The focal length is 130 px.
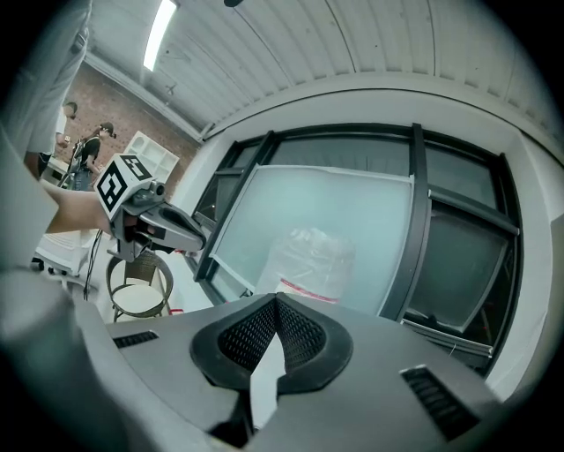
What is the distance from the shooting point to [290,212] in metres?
1.110

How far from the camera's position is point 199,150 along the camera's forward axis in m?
2.439

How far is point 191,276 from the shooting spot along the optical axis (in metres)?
1.422

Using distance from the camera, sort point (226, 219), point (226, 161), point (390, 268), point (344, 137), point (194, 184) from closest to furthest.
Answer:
point (390, 268), point (344, 137), point (226, 219), point (194, 184), point (226, 161)

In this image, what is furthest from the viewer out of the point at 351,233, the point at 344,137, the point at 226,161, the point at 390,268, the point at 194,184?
the point at 226,161

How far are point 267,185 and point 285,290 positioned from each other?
1.222 m

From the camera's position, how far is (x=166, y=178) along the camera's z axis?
208.9cm

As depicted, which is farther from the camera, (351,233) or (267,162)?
(267,162)

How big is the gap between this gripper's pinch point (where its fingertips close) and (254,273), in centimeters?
107.8

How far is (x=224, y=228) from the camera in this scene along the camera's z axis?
1497 mm

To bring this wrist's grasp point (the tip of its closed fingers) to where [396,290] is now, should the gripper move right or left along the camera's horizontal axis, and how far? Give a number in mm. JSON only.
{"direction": "right", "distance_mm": 593}

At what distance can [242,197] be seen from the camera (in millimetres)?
1528

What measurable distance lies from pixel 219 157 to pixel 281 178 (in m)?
1.455

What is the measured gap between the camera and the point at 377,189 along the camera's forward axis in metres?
0.812

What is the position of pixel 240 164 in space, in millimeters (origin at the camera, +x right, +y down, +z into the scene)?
(-679, -1006, 2026)

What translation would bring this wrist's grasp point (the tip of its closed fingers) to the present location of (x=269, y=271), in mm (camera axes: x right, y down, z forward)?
(-28, 75, 259)

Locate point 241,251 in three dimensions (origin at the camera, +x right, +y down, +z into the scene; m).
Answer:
(-0.395, 0.243, 1.260)

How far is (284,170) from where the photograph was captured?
1320 millimetres

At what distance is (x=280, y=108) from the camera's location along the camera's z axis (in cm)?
122.9

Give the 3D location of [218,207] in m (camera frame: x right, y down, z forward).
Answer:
(-0.902, -0.272, 1.786)

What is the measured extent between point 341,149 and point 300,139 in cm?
58.4

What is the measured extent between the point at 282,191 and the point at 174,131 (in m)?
2.890

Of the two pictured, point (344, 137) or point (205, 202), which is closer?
point (344, 137)

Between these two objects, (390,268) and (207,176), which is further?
(207,176)

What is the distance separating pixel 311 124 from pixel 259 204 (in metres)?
1.090

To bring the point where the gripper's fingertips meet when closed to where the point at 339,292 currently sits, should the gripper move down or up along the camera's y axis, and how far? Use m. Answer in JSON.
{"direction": "down", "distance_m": 0.120}

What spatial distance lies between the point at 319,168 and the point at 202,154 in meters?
2.300
